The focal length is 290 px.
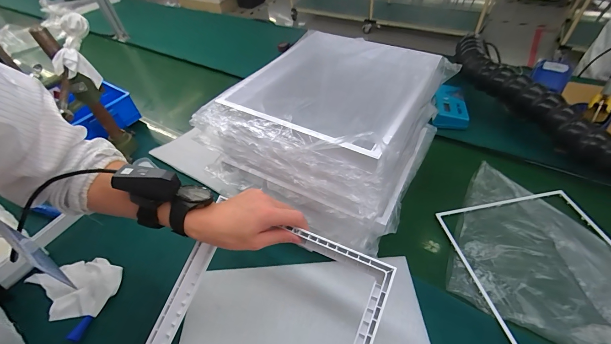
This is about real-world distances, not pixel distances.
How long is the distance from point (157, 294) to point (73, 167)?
0.31 metres

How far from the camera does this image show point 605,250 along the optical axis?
1.585ft

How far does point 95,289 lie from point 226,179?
0.31 m

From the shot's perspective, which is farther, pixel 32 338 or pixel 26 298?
pixel 26 298

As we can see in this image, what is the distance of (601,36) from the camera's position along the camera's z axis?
0.80 metres

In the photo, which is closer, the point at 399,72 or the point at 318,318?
the point at 318,318

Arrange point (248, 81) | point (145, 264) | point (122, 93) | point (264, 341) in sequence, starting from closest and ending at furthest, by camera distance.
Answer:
point (264, 341)
point (248, 81)
point (145, 264)
point (122, 93)

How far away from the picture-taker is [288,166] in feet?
1.33

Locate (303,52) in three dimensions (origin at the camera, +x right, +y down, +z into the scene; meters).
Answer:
(-0.003, -0.239, 0.571)

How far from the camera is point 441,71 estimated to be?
0.51 meters

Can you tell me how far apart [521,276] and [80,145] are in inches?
26.68

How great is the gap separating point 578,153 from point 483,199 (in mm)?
214

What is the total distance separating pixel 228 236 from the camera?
356 mm

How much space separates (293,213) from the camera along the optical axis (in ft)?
1.22

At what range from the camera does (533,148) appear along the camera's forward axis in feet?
2.11

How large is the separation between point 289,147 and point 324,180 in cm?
6.9

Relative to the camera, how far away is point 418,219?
0.56 m

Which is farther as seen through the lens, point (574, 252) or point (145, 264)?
point (145, 264)

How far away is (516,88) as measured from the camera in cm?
65.3

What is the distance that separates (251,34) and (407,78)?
124.4cm

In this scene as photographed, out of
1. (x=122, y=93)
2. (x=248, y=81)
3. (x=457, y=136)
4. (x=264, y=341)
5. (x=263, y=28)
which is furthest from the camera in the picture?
(x=263, y=28)

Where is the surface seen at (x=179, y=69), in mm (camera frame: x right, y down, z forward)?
(-599, -486, 1356)

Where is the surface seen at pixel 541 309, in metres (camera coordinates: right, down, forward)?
(0.357, 0.209, 0.431)
